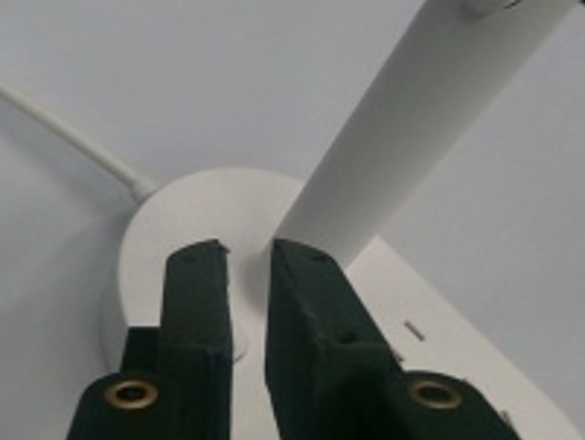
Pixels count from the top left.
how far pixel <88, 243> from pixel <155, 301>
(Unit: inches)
~2.0 inches
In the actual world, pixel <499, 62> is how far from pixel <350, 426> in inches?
~2.9 inches
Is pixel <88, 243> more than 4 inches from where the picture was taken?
yes
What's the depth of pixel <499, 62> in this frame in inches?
~4.8 inches
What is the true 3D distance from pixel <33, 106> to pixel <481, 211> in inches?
~8.1 inches
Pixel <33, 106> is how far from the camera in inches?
~8.8 inches
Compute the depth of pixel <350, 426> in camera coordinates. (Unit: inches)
~3.1 inches
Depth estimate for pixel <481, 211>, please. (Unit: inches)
~12.2 inches
